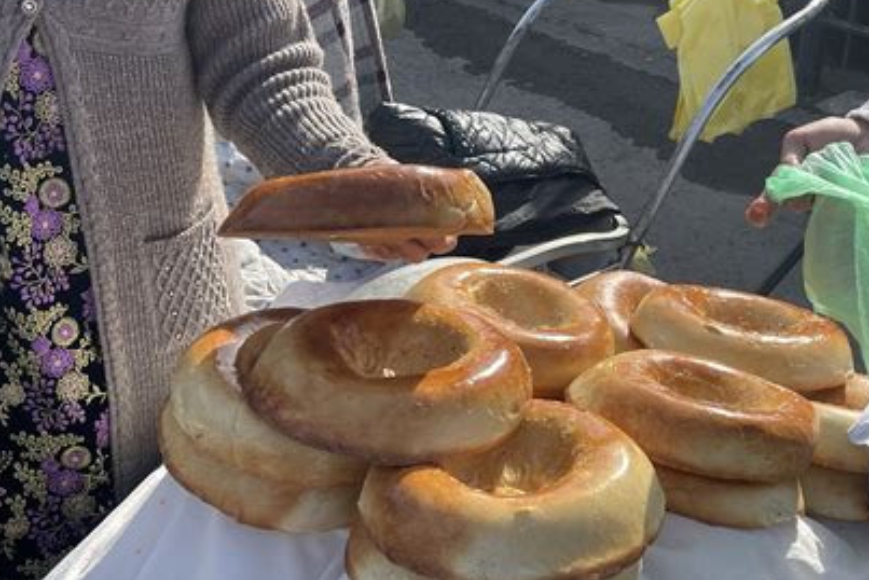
Pick the nearer of the curved metal tube @ column 727, row 74 and the golden brown bread loaf @ column 520, row 507. Tell me briefly.
The golden brown bread loaf, I think.
Tell me the distance from the viewpoint to the black bag @ column 507, row 169. Answer in a sentence.
It's about 2.11 m away.
